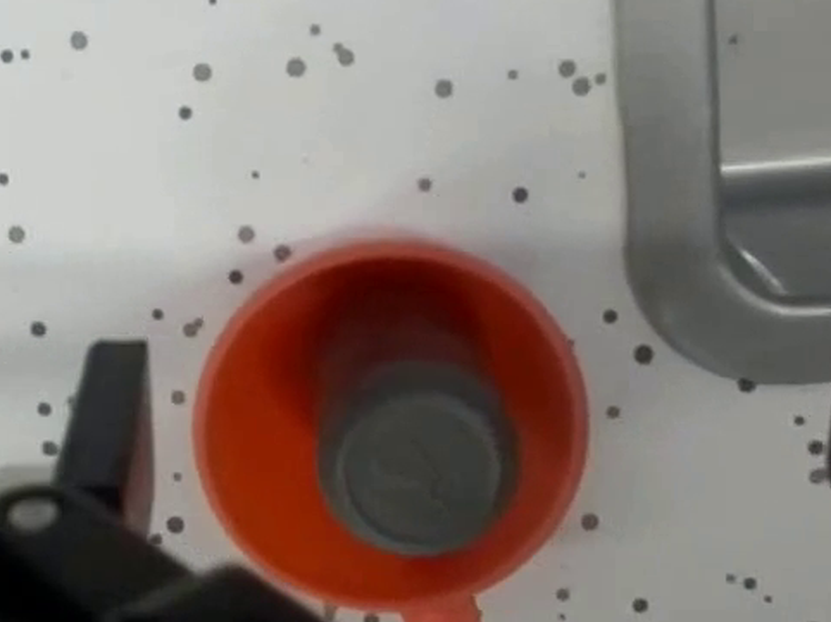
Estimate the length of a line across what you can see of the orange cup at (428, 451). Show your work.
Actual size ≈ 5.8 cm
Endpoints: (231, 321), (553, 535)
Size in the image = sqrt((553 - 231)^2 + (535 - 321)^2) = 387 px
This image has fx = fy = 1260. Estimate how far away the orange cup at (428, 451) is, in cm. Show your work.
Depth = focal length * actual size / size in the image = 1260 * 5.8 / 387 = 18.9 cm
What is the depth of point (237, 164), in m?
0.222
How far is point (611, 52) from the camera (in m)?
0.214
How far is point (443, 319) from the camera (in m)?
0.185
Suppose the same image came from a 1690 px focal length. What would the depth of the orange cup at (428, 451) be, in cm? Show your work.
Depth = focal length * actual size / size in the image = 1690 * 5.8 / 387 = 25.3 cm
